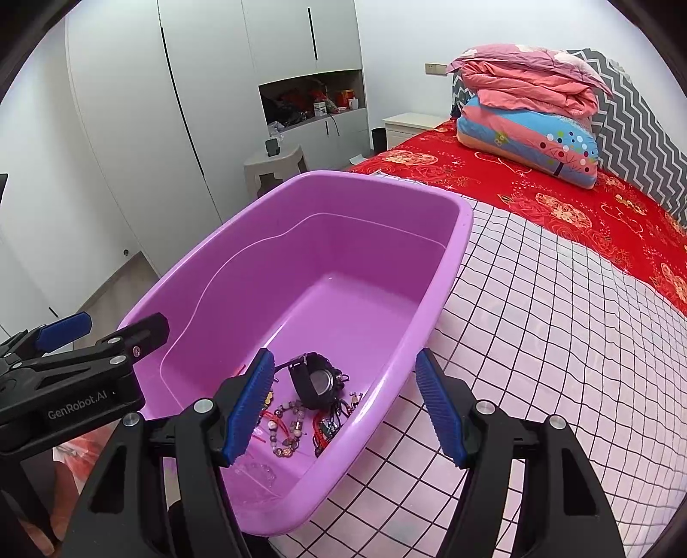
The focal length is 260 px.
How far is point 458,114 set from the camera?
4.386ft

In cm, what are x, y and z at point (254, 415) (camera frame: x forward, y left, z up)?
(9.2, 3.6, -4.8)

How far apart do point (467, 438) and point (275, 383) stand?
1.029ft

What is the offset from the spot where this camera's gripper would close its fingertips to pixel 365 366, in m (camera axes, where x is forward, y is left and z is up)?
(0.217, -0.026, -0.063)

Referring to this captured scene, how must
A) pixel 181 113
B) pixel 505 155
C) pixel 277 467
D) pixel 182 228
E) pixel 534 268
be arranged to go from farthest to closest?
pixel 182 228
pixel 181 113
pixel 505 155
pixel 534 268
pixel 277 467

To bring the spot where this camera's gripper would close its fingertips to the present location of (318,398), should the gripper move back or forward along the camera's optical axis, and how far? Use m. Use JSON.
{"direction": "forward", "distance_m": 0.152}

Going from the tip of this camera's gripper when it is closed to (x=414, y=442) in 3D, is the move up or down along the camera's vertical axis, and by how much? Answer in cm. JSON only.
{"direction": "down", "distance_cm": 14.1}

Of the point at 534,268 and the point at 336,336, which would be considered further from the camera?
the point at 534,268

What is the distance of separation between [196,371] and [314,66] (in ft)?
6.547

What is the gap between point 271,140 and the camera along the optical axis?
1.162 meters

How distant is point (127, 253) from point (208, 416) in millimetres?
2166

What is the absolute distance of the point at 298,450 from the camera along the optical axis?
0.277m

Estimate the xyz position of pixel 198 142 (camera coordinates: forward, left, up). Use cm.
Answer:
(111.3, 80.8, 82.8)

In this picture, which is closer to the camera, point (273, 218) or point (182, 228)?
point (273, 218)

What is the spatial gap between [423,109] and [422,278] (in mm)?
1983

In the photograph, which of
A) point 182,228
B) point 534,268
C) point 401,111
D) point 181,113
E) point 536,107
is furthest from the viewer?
point 401,111

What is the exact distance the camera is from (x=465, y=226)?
22.7 centimetres

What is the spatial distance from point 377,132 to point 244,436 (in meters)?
2.219

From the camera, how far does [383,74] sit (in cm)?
158.4

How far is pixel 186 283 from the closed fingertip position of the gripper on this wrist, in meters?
0.223

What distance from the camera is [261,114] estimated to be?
4.263 ft

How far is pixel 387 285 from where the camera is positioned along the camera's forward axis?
0.408 meters

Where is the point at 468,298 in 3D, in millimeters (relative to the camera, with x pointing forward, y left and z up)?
(401, -202, -10)

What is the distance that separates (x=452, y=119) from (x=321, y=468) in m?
1.831

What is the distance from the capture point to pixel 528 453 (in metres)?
0.062

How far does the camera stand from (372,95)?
1798 millimetres

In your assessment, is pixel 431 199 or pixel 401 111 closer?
pixel 431 199
